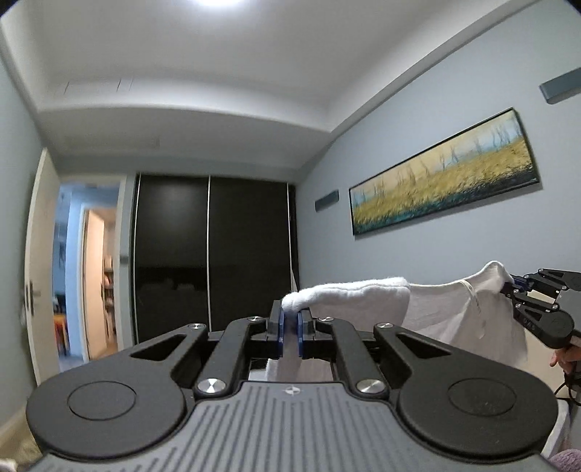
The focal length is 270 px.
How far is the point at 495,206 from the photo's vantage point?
1.083 m

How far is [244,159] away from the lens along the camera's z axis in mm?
2789

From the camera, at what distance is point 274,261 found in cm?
295.5

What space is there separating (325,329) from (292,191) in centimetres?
315.3

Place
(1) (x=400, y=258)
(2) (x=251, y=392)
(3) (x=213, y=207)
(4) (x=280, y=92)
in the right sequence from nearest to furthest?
(2) (x=251, y=392) → (1) (x=400, y=258) → (4) (x=280, y=92) → (3) (x=213, y=207)

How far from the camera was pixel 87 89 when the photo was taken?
1.469 m

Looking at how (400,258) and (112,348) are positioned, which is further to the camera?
(112,348)

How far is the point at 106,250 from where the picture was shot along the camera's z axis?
3.538 meters

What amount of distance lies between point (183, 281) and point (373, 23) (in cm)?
279.3

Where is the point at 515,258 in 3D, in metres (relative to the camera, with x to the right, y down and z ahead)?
(1.082, 0.077, 0.976)

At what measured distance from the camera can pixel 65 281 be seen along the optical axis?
2.654 m

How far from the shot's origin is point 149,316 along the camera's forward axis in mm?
2317

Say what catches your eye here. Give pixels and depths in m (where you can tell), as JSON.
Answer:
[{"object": "open doorway", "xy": [86, 268], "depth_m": 2.976}, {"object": "dark sliding wardrobe", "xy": [210, 254], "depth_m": 2.672}, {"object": "long landscape painting", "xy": [442, 178], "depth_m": 1.365}, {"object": "white crinkled garment", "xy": [431, 309]}]

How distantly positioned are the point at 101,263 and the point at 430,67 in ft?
15.112

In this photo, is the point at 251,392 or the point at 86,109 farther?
the point at 86,109

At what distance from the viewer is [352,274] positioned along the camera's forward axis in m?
2.196

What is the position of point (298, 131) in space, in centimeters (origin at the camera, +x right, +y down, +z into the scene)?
(6.0, -101.2, 231.7)

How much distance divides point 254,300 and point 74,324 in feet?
8.398
